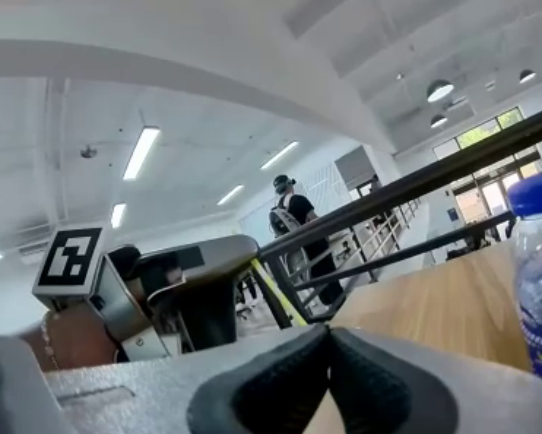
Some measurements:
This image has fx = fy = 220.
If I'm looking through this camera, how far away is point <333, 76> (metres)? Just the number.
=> 3.83
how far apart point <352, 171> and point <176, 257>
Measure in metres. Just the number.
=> 6.31
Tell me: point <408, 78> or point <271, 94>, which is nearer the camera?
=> point <271, 94>
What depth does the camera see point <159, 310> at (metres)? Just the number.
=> 0.19
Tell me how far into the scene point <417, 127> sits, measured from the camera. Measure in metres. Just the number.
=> 5.78
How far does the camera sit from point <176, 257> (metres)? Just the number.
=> 0.20
